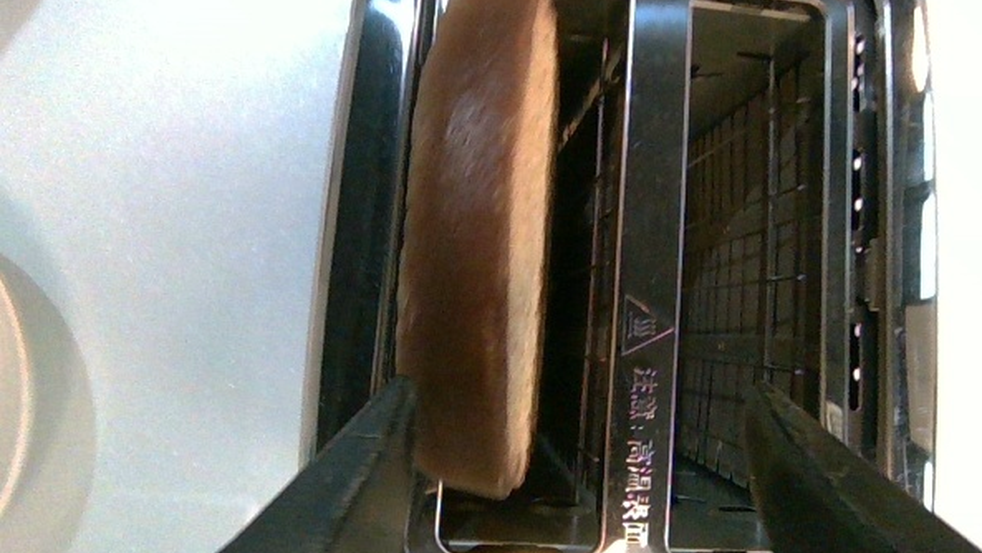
My fingers vs the bread at column 477, row 239: how far apart, left to right? Answer in cm.
left 1.7 centimeters
How far ahead along the tool axis is the toaster at column 654, row 346 from the TCP? Answer in cm.
4.9 centimeters
What's the horizontal offset of the toaster at column 654, row 346 from the tool tip in this view? Answer in cm.
right 2.2 centimeters
How far forward until the jaws are level with the bread at column 477, row 239? Answer in cm.
2.4 centimeters
